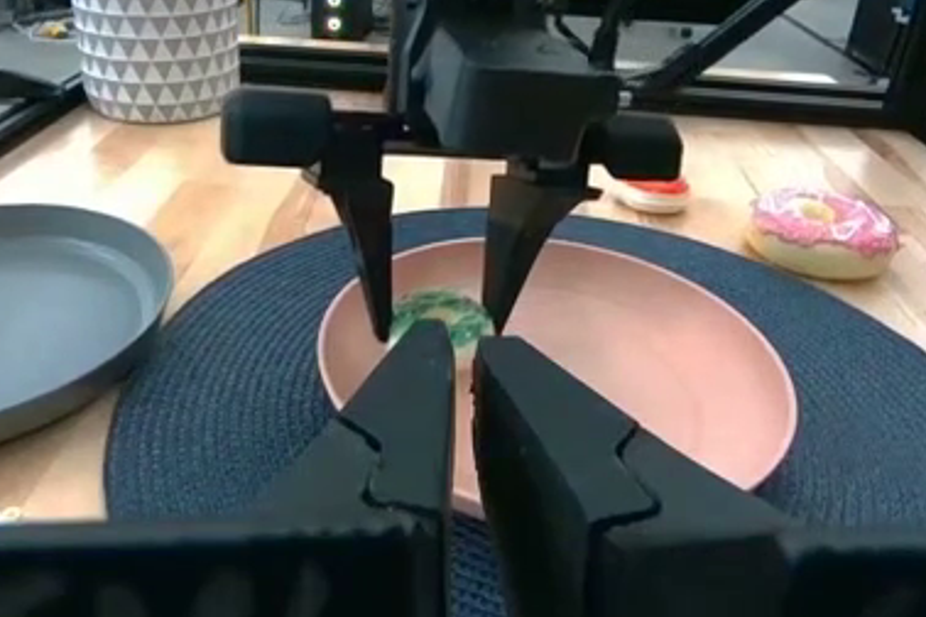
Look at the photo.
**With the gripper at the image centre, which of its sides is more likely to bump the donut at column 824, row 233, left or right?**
right

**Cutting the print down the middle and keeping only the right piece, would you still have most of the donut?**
yes

